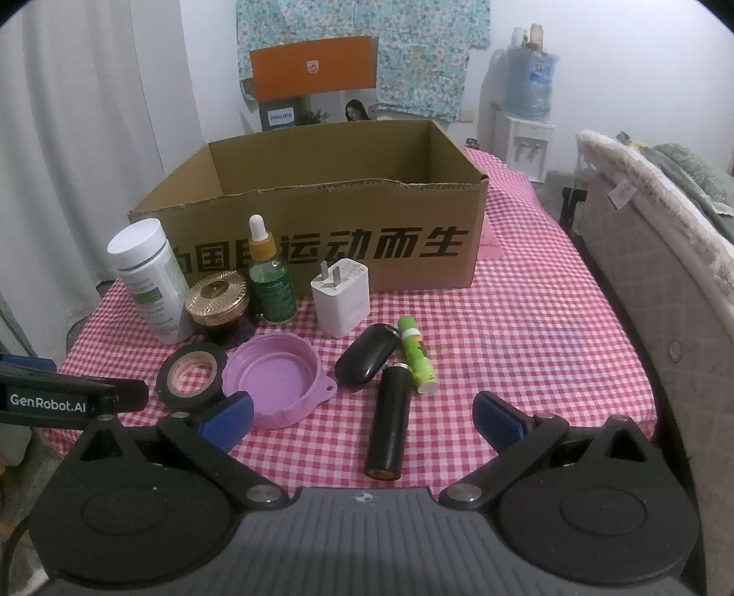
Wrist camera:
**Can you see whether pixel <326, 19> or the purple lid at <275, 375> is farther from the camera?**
That's pixel <326, 19>.

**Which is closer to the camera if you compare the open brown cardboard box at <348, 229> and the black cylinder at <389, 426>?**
The black cylinder is the nearer one.

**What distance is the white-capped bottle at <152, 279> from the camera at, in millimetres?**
Its depth is about 229 mm.

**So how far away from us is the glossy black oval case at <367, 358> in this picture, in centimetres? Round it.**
That's 24 cm.

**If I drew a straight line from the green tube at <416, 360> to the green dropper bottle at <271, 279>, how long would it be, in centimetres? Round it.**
It's about 12 cm.

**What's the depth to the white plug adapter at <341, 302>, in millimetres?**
Roughly 249 mm from the viewpoint.

